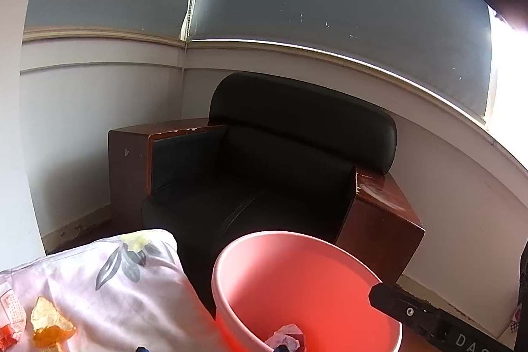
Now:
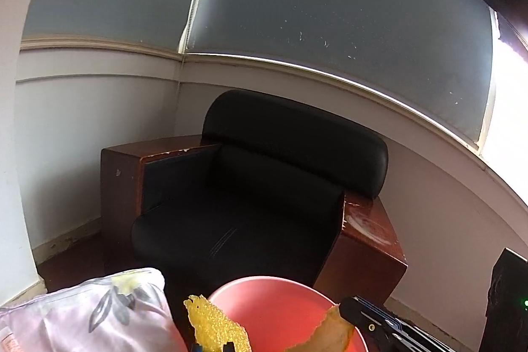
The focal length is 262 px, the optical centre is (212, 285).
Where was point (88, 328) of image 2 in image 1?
[95, 285]
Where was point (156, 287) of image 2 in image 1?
[168, 245]
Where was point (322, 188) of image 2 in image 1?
[332, 164]
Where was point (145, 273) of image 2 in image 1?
[156, 232]
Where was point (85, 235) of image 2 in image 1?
[95, 222]
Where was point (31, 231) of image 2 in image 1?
[40, 220]
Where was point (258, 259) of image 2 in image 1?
hidden
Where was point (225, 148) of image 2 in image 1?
[233, 128]
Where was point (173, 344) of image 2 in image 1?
[187, 298]
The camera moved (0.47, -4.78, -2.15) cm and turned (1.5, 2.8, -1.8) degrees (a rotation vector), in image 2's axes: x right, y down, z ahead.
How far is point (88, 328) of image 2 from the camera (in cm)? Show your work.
In image 1: (95, 285)
Lens distortion: too large to triangulate
Depth ≈ 28.6 cm
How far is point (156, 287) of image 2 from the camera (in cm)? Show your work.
In image 1: (168, 245)
Lens distortion: small
Without the rotation = (168, 245) rotated by (-1.5, -2.8, 1.8) degrees = (156, 250)
Shift in y = 250 - 287 = -37 px
Pixels from centre = 250 - 285 = -35 px
Depth = (focal length * move down - pixels from centre * move ahead) / shift = (262 * (-4.78) - (-35) * (-2.15)) / (-37) = (-1252.36 - 75.25) / (-37) = -1327.61 / (-37) = 35.9 cm
